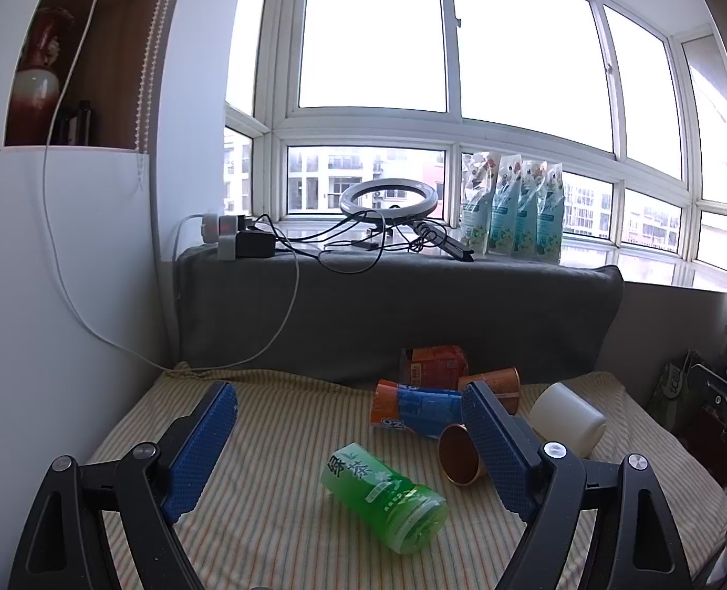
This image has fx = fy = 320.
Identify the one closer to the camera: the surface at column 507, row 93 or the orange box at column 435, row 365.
Should be the orange box at column 435, row 365.
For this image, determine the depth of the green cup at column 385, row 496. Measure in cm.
The green cup at column 385, row 496 sits about 23.0cm away.
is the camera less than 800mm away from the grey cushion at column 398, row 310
yes
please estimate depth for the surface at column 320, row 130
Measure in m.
1.095m or so.
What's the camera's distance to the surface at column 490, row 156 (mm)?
Maybe 594mm.
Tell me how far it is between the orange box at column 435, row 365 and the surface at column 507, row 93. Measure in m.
Estimated: 1.234m.
